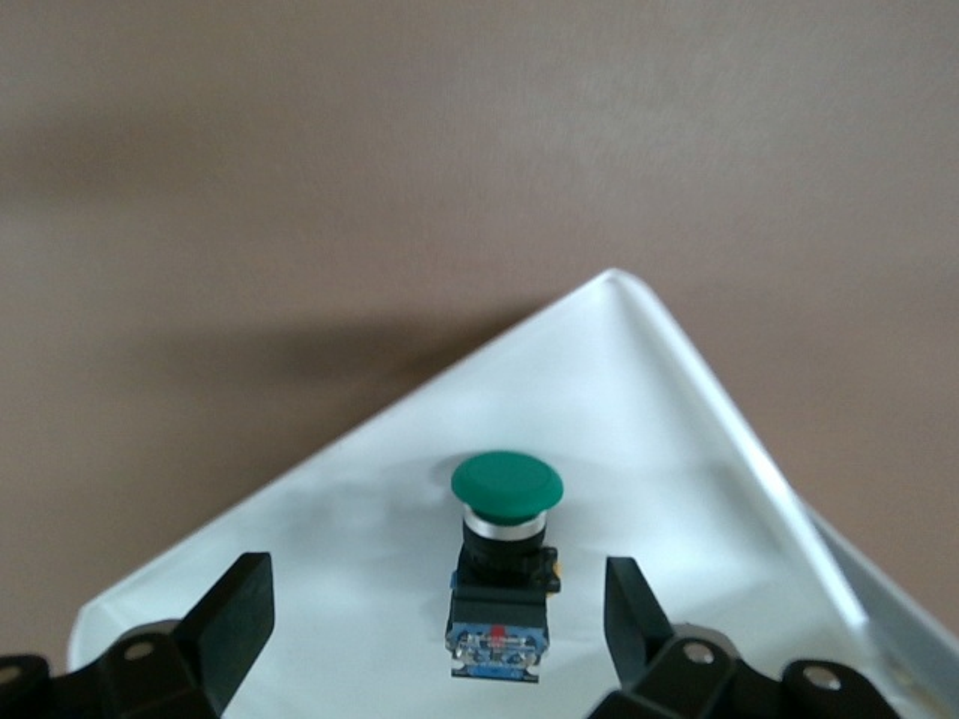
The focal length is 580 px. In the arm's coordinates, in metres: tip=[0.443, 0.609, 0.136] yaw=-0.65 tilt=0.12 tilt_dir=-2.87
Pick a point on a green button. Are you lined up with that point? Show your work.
Green button: at (505, 559)
Spot straight below the gripper: (461, 500)
Offset right in the image ~ 0.017 m
Offset up in the image ~ -0.022 m
Image right, in the arm's axes = (cos(yaw), sin(yaw)) = (cos(-0.65), sin(-0.65)) = (0.796, -0.605)
Image up, in the arm's axes = (-sin(yaw), cos(yaw)) = (0.605, 0.796)
Move = offset right * image right + offset up * image up = 0.017 * (0.796, -0.605) + (-0.022) * (0.605, 0.796) = (0.000, -0.028) m
Target = tip + move = (0.443, 0.609) + (0.000, -0.028) = (0.443, 0.581) m
Distance to move = sqrt(0.000**2 + (-0.028)**2) = 0.028 m
Lined up (within 0.02 m)? 0.028 >= 0.02, so no
